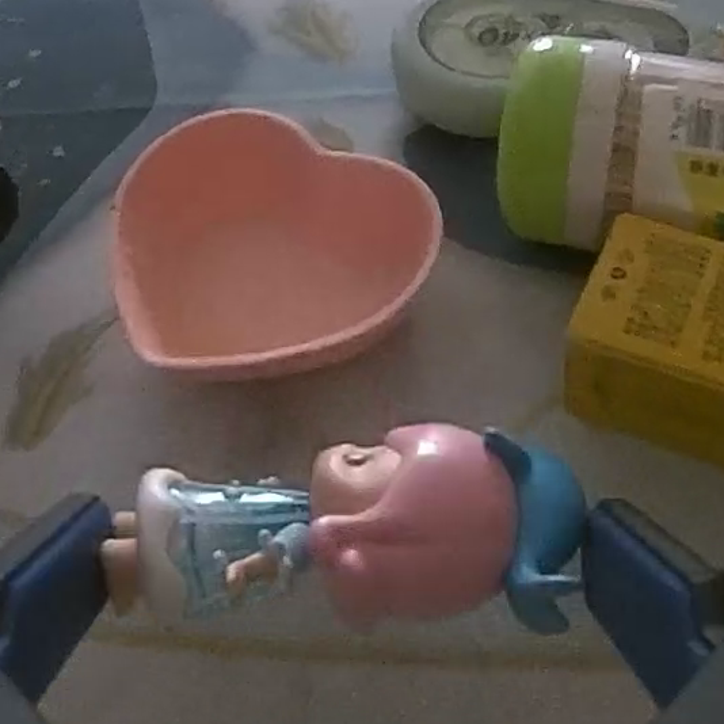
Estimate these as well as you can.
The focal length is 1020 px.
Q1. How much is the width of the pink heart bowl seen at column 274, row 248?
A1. 7 centimetres

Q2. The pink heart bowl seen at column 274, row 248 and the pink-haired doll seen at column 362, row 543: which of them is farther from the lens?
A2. The pink heart bowl

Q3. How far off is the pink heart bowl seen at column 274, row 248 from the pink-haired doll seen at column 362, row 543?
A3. 10 centimetres

